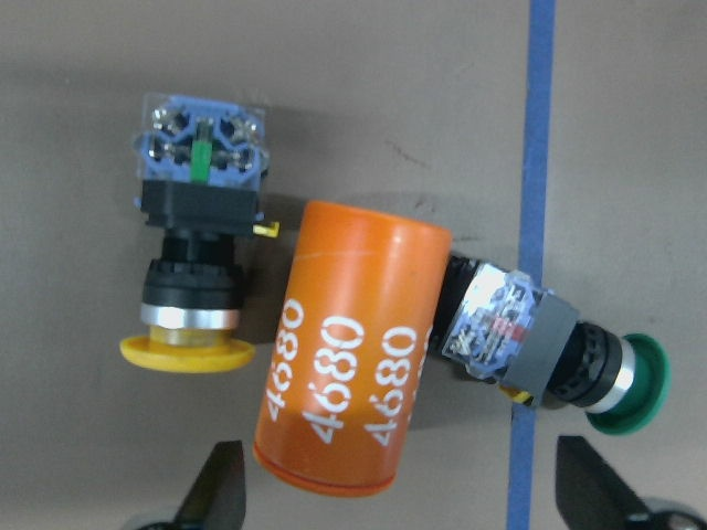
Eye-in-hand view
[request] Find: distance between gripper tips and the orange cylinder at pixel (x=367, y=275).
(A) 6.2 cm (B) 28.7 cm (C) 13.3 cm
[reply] A
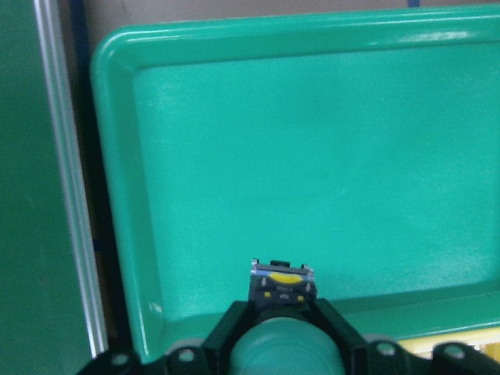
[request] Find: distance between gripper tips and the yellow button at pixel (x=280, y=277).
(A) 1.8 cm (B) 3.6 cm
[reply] A
